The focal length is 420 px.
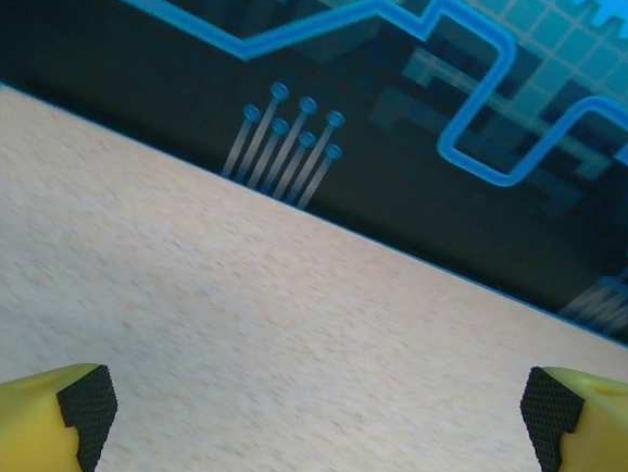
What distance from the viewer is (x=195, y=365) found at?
1.095 feet

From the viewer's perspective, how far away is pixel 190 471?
0.278 metres

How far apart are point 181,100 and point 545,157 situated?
0.463 metres

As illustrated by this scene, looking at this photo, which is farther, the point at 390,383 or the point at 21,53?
the point at 21,53

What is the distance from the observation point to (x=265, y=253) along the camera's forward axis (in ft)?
1.536

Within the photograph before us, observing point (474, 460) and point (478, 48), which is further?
point (478, 48)

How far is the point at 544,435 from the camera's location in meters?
0.086

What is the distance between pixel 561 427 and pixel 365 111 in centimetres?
46.4

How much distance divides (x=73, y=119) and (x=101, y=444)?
0.481 meters

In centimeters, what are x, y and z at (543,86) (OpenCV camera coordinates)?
(26.7, -17.4, 48.8)

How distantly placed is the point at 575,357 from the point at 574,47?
439 mm

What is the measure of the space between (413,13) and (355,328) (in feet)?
1.108

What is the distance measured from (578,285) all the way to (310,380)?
0.539m

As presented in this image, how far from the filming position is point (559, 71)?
477 millimetres

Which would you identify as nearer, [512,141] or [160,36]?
[160,36]

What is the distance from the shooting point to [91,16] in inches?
17.37

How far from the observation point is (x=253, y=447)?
0.310m

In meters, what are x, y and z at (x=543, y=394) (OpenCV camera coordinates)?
(0.047, 0.032, 0.086)

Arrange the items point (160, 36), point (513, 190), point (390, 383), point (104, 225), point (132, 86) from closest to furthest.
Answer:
point (104, 225), point (390, 383), point (160, 36), point (132, 86), point (513, 190)

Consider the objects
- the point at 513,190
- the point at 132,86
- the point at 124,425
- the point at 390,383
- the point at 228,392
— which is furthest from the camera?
the point at 513,190

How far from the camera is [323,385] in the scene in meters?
0.379

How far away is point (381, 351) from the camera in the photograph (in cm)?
44.4

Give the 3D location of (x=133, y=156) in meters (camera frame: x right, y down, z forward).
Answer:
(-0.207, -0.091, 0.480)
